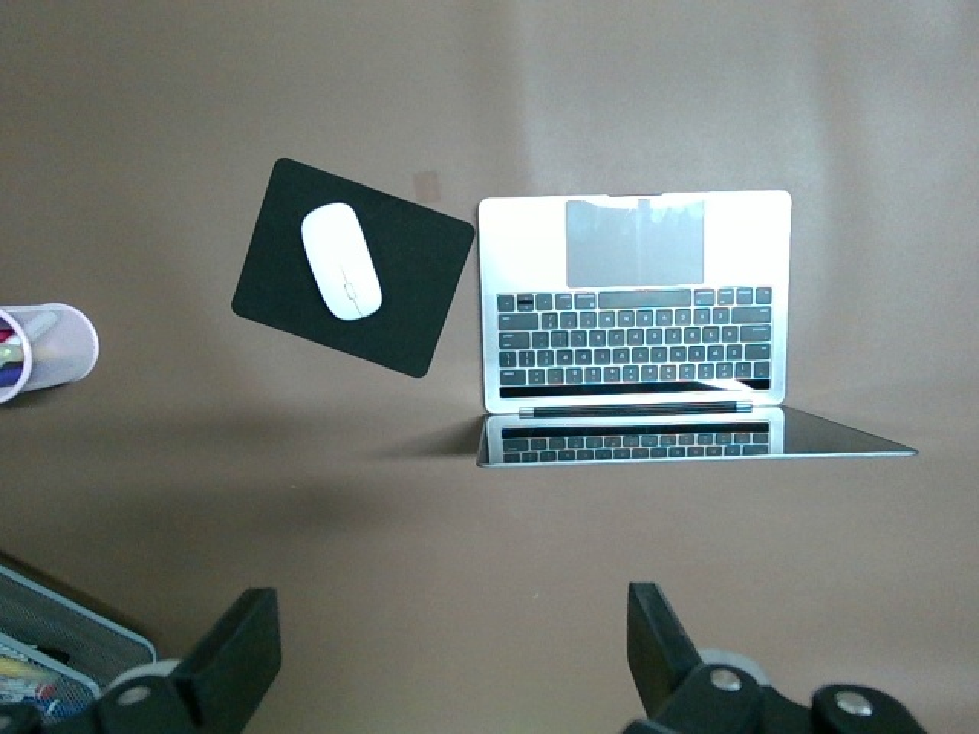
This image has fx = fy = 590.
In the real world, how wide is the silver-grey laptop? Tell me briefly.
Best guess: 30.2 cm.

